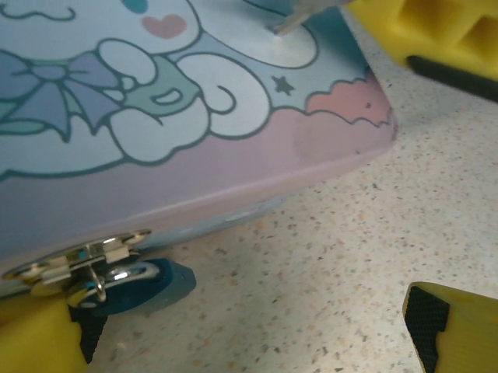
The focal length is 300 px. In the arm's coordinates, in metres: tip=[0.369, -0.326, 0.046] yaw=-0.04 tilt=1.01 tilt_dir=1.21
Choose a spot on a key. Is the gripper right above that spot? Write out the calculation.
Key: at (296, 17)
Spot straight below the gripper: (216, 304)
Error right in the picture ≈ -0.015 m, after correcting for the viewing angle (in raw pixels, the point is right of the landing spot)
Error up in the picture ≈ 0.055 m
Picture right, in the arm's axes = (cos(yaw), sin(yaw)) = (cos(-0.04), sin(-0.04)) = (0.999, -0.040)
Picture up, in the arm's axes = (-sin(yaw), cos(yaw)) = (0.040, 0.999)
Move = error right × picture right + error up × picture up = -0.015 × (0.999, -0.040) + 0.055 × (0.040, 0.999) = (-0.013, 0.056) m
Target = tip + move = (0.369, -0.326) + (-0.013, 0.056) = (0.356, -0.270) m
Distance to move = √((-0.013)² + 0.056²) = 0.057 m
Lined up (within 0.02 m)? 0.057 ≥ 0.02, so no
